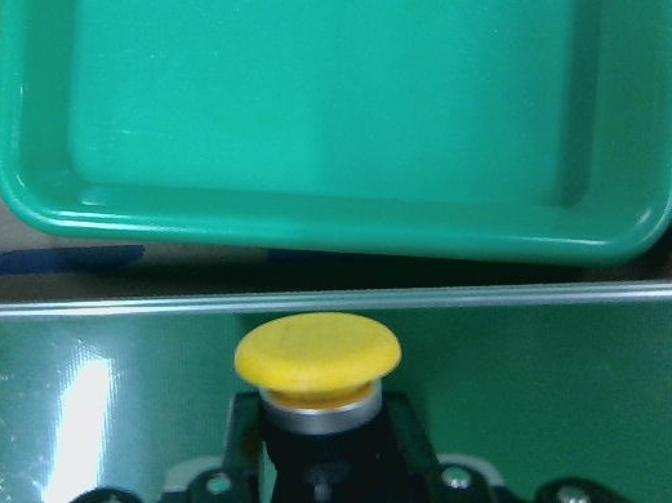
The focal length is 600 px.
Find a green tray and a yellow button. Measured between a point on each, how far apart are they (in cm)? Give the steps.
Green tray: at (424, 79), depth ≈ 24.0 cm
Yellow button: at (316, 359), depth ≈ 14.2 cm
Gap in the image plane ≈ 10.2 cm
Depth gap = 24.0 − 14.2 = 9.8 cm
Total distance = √(gap in the image plane² + depth gap²) = √(10.2² + 9.8²) = 14.1 cm
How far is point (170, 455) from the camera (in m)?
0.178
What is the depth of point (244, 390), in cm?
17.7
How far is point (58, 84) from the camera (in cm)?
23.4
